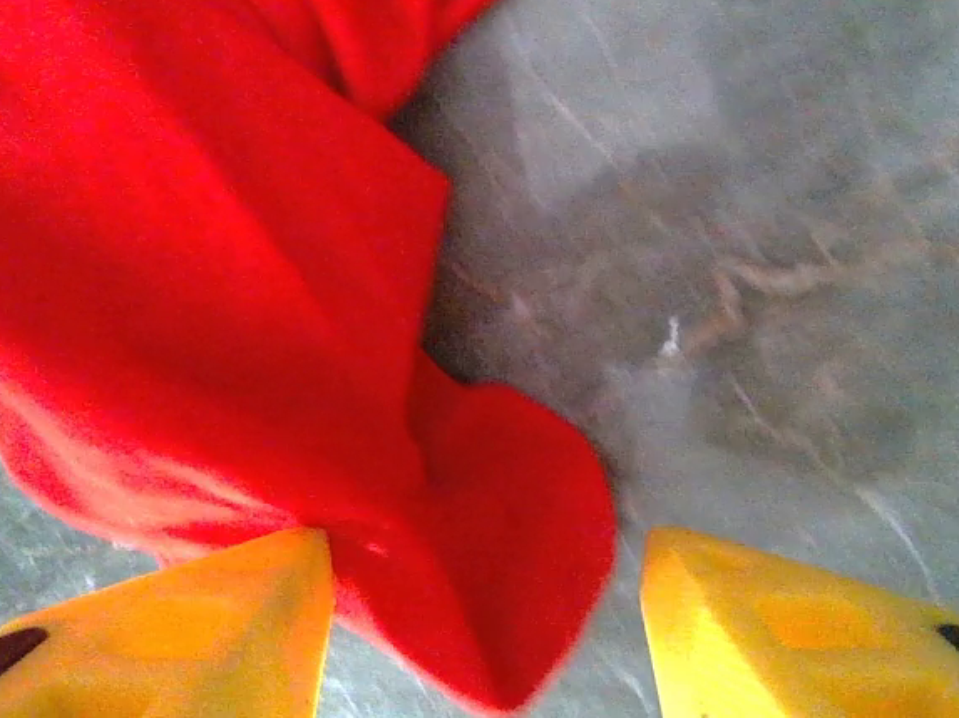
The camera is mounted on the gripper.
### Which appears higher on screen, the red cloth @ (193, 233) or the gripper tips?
the red cloth @ (193, 233)

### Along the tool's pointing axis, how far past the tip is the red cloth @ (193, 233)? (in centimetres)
around 1.4 centimetres

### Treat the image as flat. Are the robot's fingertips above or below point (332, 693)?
above

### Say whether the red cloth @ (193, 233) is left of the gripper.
yes

